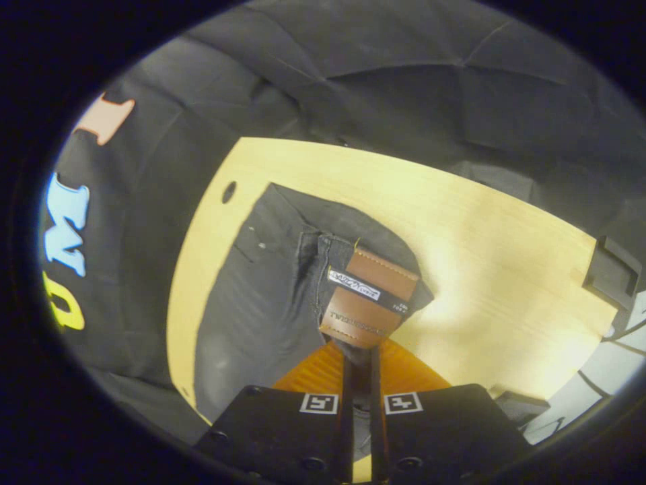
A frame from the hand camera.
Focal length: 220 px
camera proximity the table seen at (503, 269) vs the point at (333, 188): The table seen at (503, 269).
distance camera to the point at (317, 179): 0.270 meters.
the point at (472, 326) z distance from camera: 0.137 meters.
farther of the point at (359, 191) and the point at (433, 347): The point at (359, 191).
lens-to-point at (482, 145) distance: 0.449 meters.
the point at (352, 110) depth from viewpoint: 0.515 meters.
